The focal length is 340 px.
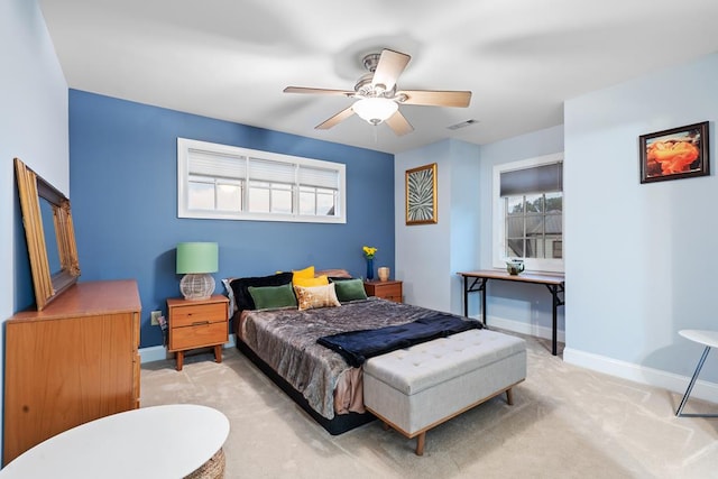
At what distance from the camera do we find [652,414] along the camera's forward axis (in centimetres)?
235

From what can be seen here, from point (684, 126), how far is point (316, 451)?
3.63 meters

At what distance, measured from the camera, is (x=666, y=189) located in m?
2.76

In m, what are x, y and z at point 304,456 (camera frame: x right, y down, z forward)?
(-0.31, 1.25, 1.94)

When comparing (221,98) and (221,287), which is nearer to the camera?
(221,98)

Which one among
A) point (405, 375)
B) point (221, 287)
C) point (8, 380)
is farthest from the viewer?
point (221, 287)

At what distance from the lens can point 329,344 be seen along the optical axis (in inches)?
93.4

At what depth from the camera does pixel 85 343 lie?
4.88 feet

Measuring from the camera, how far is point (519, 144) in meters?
4.48

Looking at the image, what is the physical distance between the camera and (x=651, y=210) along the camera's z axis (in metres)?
2.84

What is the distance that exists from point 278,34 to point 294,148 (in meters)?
2.18

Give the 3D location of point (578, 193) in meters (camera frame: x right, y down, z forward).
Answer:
(2.15, -0.45, 3.29)

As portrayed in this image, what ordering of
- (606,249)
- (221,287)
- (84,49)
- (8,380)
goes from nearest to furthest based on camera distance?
(8,380)
(84,49)
(606,249)
(221,287)

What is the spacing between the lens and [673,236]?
273 centimetres

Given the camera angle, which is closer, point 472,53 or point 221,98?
point 472,53

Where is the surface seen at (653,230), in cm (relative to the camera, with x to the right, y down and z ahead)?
(248, -8, 283)

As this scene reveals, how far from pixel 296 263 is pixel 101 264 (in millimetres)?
2038

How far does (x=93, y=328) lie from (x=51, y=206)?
121cm

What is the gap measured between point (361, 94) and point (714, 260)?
9.59ft

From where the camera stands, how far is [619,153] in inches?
119

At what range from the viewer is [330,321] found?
309 centimetres

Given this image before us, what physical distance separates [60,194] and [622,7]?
3848 millimetres
